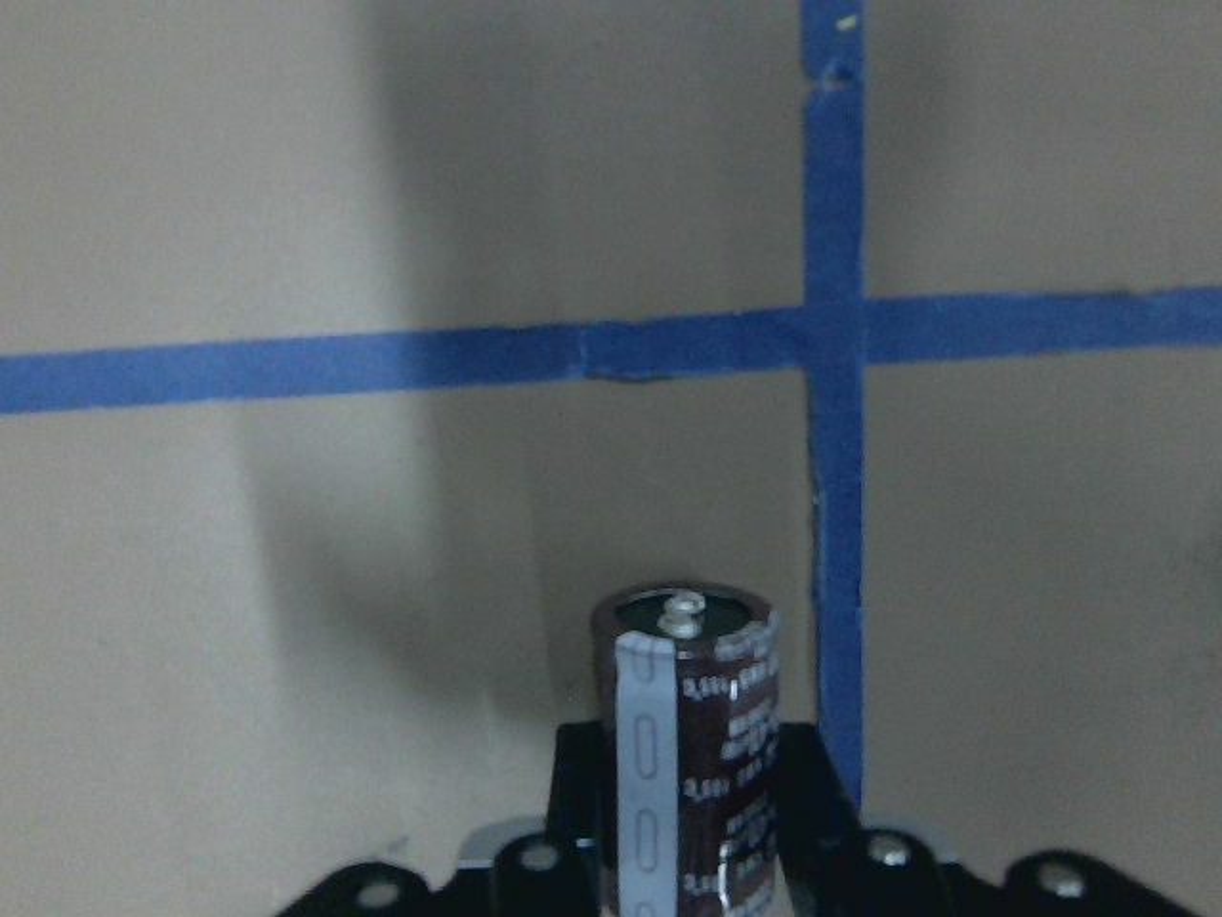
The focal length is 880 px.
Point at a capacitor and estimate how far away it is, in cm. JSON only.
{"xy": [684, 650], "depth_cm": 13.5}
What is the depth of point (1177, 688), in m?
0.17
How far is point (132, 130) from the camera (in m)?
0.14
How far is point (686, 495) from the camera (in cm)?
15.9
